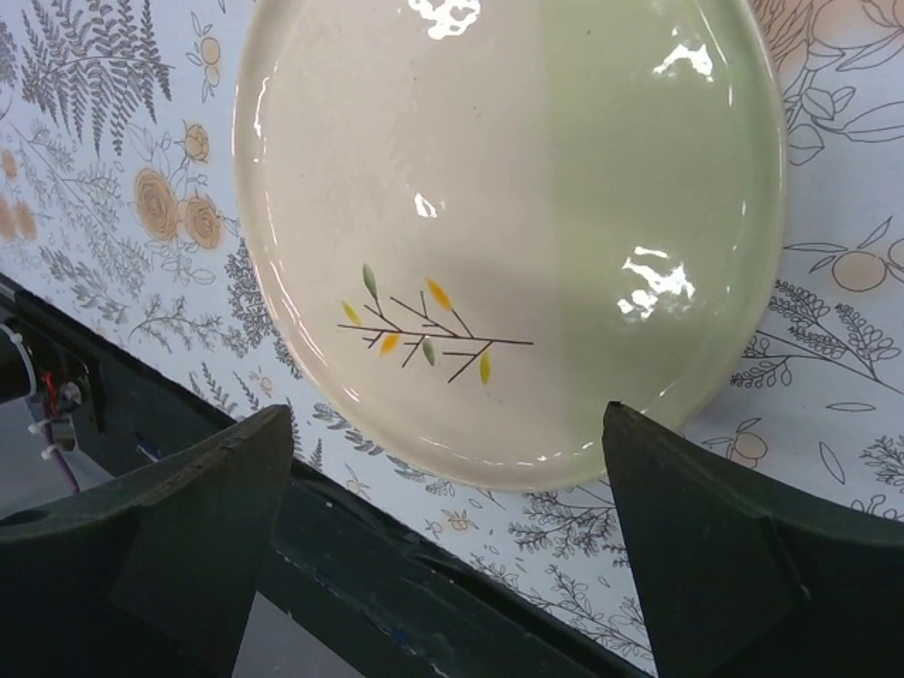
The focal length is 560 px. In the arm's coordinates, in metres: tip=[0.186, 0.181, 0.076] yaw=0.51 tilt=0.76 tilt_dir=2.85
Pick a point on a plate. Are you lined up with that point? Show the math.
Plate: pixel (513, 204)
Spot straight below the gripper: (538, 352)
Error right in the image ≈ -0.012 m
Error up in the image ≈ 0.049 m
Image right, in the arm's axes = (cos(yaw), sin(yaw)) = (cos(0.51), sin(0.51)) = (0.873, 0.488)
Image up, in the arm's axes = (-sin(yaw), cos(yaw)) = (-0.488, 0.873)
Move = error right × image right + error up × image up = -0.012 × (0.873, 0.488) + 0.049 × (-0.488, 0.873) = (-0.034, 0.037) m
Goal = tip + move = (0.186, 0.181) + (-0.034, 0.037) = (0.152, 0.218) m
Length of the move = √((-0.034)² + 0.037²) = 0.050 m
Lined up (within 0.02 m)? 0.050 ≥ 0.02, so no
